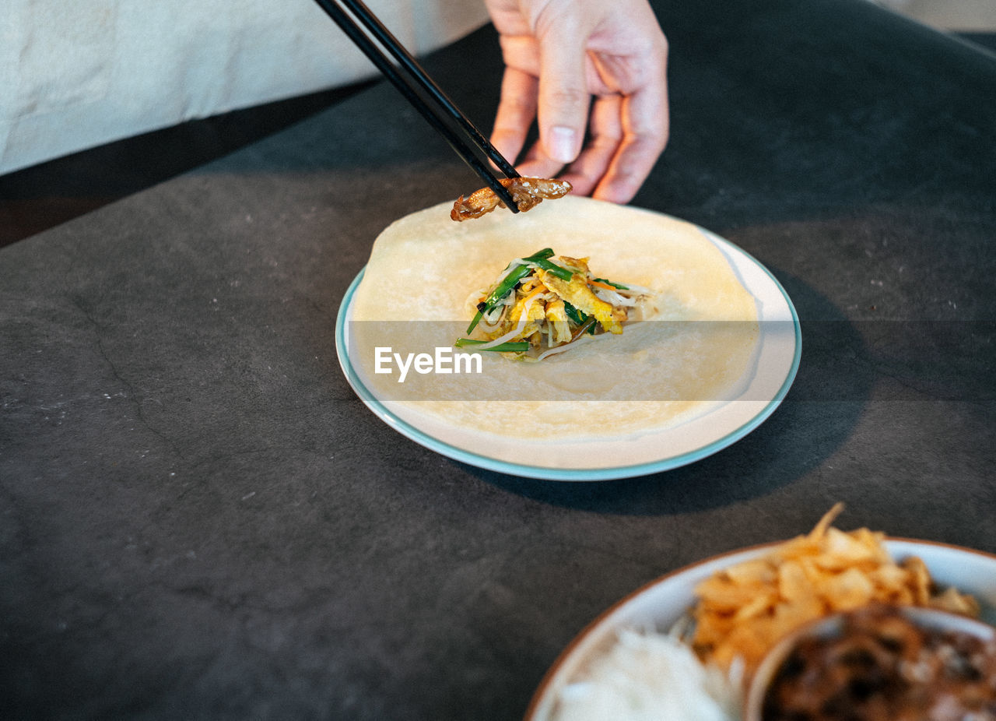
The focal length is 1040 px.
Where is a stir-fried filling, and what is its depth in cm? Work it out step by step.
Location: (548, 306)
Edges: (456, 342), (646, 288)
Span in the image = sqrt((646 - 456)^2 + (342 - 288)^2) = 198 px
True span ≈ 10.3 cm
Distance = focal length * true span / span in the image = 1040 * 10.3 / 198 = 54.1 cm
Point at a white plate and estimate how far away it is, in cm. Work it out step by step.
Location: (618, 448)
Edges: (387, 423), (794, 372)
Span in the image = sqrt((794 - 387)^2 + (423 - 372)^2) = 410 px
True span ≈ 18.0 cm
Distance = focal length * true span / span in the image = 1040 * 18.0 / 410 = 45.7 cm
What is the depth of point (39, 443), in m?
0.50
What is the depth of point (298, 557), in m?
0.45
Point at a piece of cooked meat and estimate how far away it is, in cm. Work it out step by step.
Location: (519, 195)
Edges: (450, 210), (569, 183)
Span in the image = sqrt((569 - 450)^2 + (210 - 183)^2) = 122 px
True span ≈ 6.4 cm
Distance = focal length * true span / span in the image = 1040 * 6.4 / 122 = 54.6 cm
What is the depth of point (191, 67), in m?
0.79
